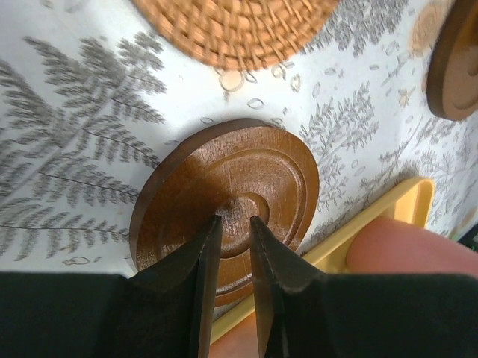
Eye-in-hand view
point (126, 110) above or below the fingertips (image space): above
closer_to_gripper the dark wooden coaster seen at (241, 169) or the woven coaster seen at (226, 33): the dark wooden coaster
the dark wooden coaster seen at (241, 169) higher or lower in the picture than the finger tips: higher
